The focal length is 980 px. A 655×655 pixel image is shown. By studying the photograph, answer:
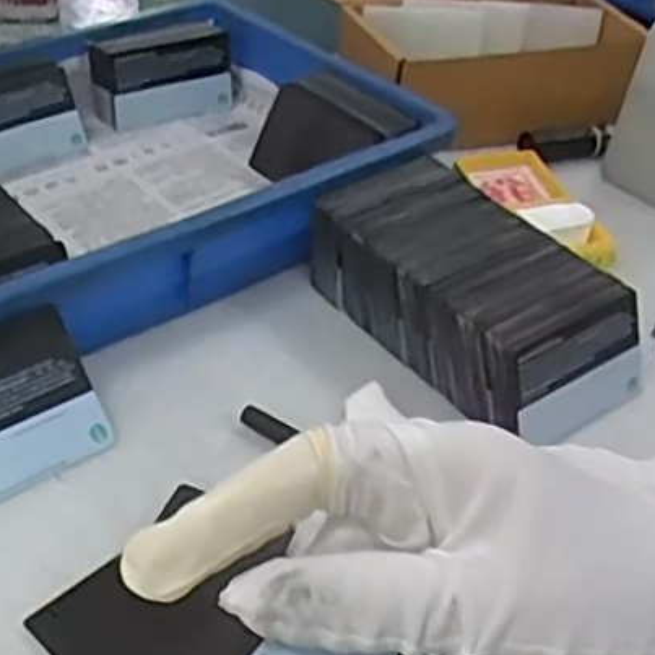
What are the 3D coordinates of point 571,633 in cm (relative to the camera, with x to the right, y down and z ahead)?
(5.4, 6.9, 22.4)

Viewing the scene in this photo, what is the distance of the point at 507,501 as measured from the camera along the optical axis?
0.234 meters

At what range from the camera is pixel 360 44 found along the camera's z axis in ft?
2.082

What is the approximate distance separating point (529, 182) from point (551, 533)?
407 mm

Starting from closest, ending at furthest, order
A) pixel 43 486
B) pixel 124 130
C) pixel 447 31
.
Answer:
pixel 43 486 < pixel 124 130 < pixel 447 31

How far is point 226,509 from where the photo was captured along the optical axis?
0.738 ft

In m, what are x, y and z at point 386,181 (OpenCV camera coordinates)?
(0.030, -0.076, 0.517)

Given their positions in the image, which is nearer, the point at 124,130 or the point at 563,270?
the point at 563,270

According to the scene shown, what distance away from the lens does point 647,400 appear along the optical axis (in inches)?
18.69

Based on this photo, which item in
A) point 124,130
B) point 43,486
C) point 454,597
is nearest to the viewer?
point 454,597

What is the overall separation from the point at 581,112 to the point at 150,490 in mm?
410

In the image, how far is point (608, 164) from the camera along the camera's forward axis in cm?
63.1

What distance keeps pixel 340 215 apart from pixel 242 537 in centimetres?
29.2

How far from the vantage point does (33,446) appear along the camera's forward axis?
407 mm

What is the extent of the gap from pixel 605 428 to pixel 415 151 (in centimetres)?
18.1

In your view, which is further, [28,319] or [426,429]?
[28,319]

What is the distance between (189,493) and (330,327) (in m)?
0.139

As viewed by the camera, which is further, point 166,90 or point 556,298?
point 166,90

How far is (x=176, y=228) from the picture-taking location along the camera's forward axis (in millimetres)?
459

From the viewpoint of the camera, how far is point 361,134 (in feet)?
1.851

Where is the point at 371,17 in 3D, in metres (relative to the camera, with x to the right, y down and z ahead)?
(0.028, -0.207, 0.669)

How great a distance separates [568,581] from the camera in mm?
230

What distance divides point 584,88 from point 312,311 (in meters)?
0.258
